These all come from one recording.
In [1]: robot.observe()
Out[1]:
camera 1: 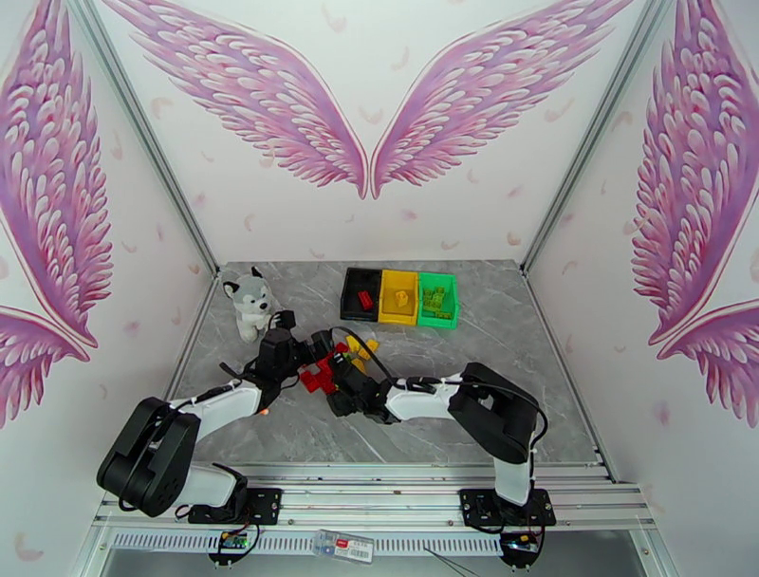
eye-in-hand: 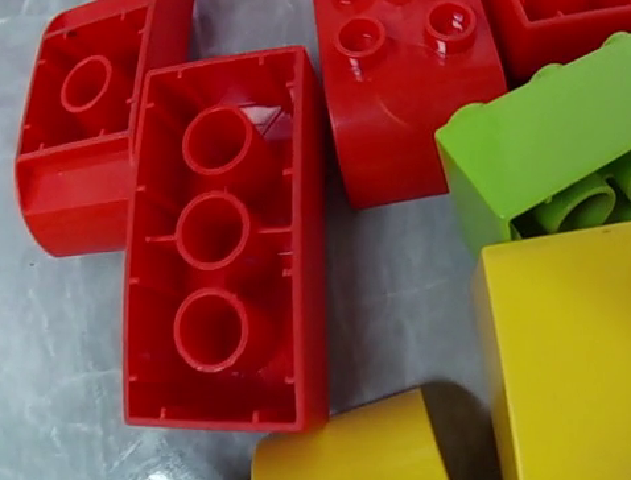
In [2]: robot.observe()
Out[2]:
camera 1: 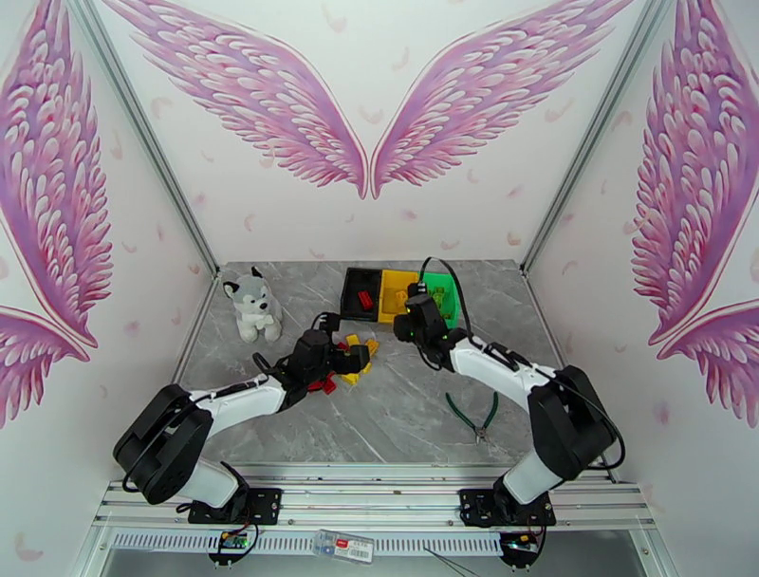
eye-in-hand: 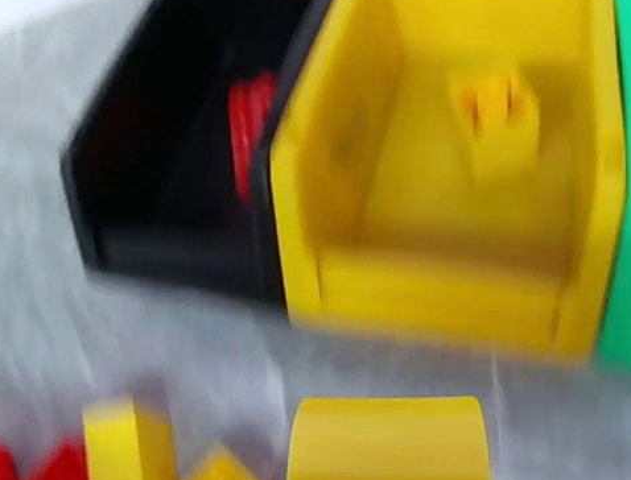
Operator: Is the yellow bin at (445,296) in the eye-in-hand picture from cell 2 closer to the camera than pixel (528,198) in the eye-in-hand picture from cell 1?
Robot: no
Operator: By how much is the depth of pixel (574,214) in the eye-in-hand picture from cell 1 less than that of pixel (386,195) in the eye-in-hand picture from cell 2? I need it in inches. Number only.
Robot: 7.4
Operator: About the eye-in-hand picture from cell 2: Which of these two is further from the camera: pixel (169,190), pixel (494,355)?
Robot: pixel (169,190)
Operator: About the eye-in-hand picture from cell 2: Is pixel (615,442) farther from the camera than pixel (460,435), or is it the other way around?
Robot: pixel (615,442)
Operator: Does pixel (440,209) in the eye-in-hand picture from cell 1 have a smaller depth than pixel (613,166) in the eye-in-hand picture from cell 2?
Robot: yes
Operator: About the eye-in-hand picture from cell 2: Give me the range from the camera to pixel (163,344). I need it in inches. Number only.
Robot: 10.9
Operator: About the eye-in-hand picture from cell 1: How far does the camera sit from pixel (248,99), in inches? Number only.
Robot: 4.0
